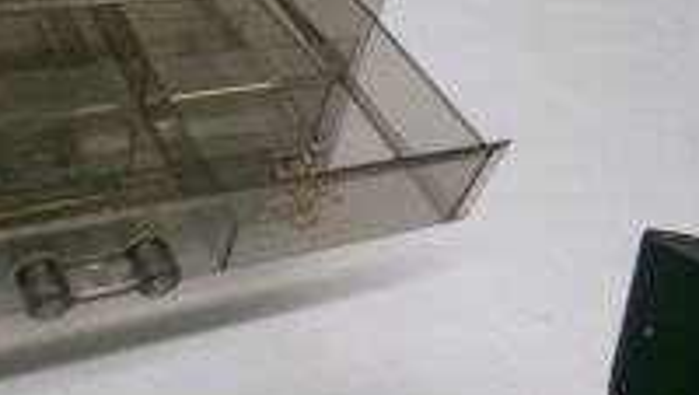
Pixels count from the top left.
- What depth would a depth sensor at the camera report for the metal handle near (96,277)? (Unit: inches)
- 6.3 inches
- What's the distance to pixel (256,344) from the camera position? (Unit: inches)
- 10.2 inches
- Can you measure the metal handle near (96,277) to pixel (270,218)? (Unit: inches)
- 1.8 inches
- is pixel (263,298) more distant from the lens than pixel (218,64)
(Y/N)
- Y
- Find the depth of pixel (270,218). (Unit: inches)
- 7.3 inches
